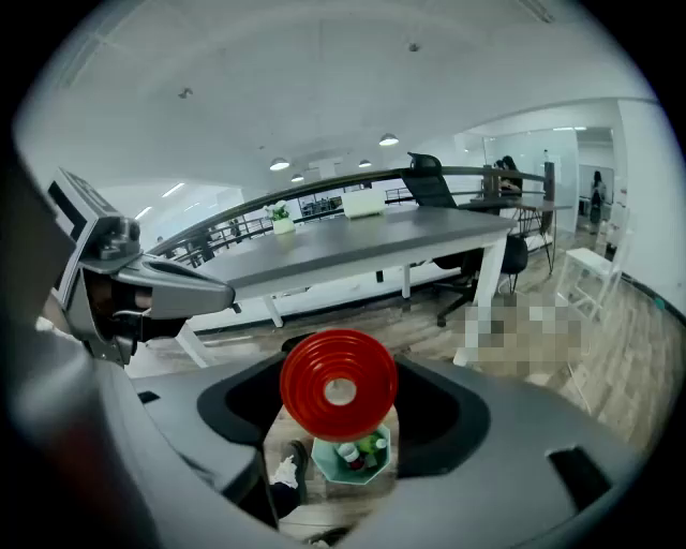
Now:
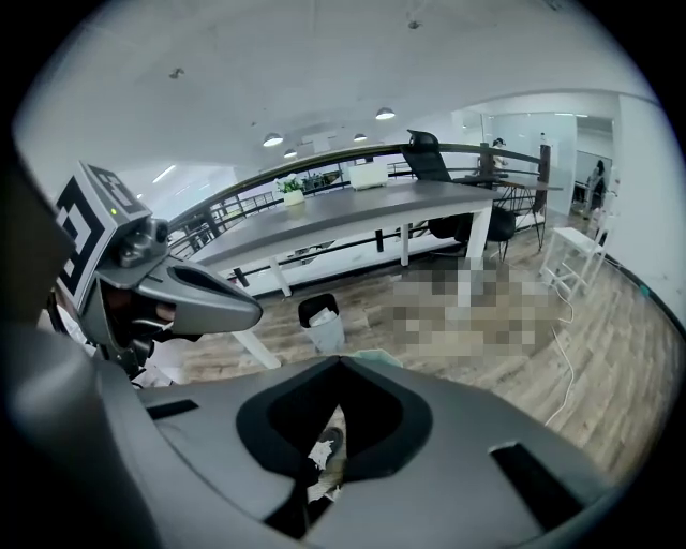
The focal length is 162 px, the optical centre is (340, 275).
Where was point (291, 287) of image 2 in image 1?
[282, 318]
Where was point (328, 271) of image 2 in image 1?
[323, 302]
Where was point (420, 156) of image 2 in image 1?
[422, 180]
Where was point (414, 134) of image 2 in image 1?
[414, 157]
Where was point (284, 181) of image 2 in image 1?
[273, 208]
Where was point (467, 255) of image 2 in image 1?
[477, 291]
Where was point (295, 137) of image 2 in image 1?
[302, 163]
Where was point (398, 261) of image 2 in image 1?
[399, 292]
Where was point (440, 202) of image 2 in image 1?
[447, 237]
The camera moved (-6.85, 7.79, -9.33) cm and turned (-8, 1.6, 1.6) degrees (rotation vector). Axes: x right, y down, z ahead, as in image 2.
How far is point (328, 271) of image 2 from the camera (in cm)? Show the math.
Match in image 1: (323, 302)
Lens distortion: small
Corrected for the turn = (323, 302) rotated by (8, -1.6, -1.6) degrees = (319, 280)
Disparity in x = 319 - 328 = -9 px, too small to triangulate
Estimated depth ≈ 146.1 cm
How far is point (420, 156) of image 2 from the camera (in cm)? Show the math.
Match in image 1: (422, 180)
Lens distortion: too large to triangulate
Estimated depth ≈ 91.9 cm
